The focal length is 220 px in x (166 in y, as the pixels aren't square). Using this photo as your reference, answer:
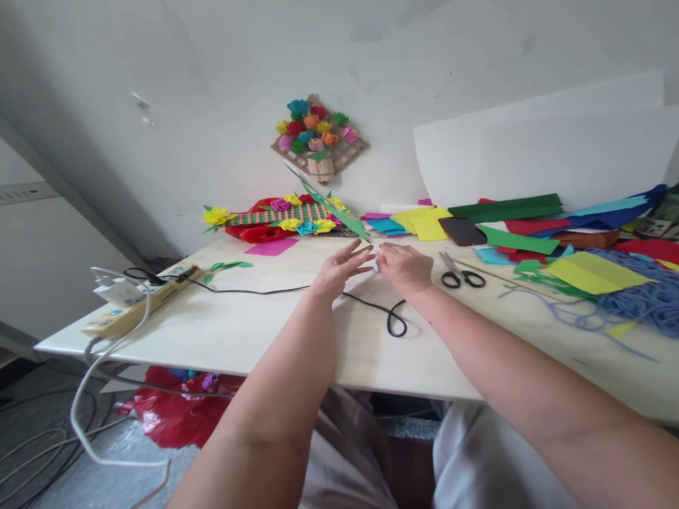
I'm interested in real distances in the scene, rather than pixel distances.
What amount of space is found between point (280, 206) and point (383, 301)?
52.3cm

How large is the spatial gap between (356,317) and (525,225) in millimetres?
509

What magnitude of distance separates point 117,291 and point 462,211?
0.801 meters

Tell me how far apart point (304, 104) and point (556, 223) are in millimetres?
737

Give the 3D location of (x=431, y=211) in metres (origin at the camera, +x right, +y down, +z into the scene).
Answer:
(0.277, -0.171, 0.648)

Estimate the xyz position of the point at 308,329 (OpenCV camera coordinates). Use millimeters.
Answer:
(-37, 124, 278)

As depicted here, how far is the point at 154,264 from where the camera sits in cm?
135.3

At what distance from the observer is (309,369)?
0.243 meters

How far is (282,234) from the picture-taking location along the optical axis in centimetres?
67.5

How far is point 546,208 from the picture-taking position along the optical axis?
0.513 meters

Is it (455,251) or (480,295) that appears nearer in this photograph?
(480,295)

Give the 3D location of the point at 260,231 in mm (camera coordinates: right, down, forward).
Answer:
(-232, -89, 673)

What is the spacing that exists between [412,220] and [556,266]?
35.1 centimetres

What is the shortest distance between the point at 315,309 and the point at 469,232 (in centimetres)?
47.9

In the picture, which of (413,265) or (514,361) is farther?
(413,265)

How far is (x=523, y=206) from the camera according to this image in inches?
21.57

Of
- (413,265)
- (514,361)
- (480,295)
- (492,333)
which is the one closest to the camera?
(514,361)

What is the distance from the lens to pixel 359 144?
0.670 m

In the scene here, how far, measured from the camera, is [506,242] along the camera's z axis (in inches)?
18.49

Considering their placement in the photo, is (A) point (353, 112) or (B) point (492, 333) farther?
(A) point (353, 112)

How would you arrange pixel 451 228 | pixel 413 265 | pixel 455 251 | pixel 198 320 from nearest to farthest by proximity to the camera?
pixel 413 265
pixel 198 320
pixel 455 251
pixel 451 228

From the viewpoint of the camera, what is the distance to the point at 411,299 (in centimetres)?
30.0

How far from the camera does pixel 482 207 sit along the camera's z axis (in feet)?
1.945
